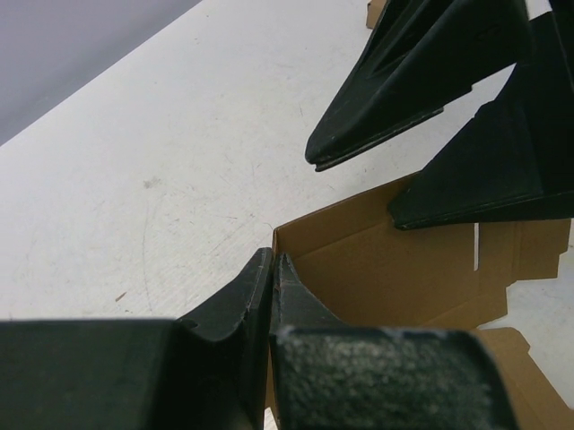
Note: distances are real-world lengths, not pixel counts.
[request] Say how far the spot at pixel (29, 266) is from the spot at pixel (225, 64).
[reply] 33.6 cm
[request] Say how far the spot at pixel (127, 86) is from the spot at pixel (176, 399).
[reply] 54.8 cm
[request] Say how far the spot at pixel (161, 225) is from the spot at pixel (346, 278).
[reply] 24.1 cm
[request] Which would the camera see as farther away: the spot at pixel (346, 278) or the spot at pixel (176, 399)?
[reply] the spot at pixel (346, 278)
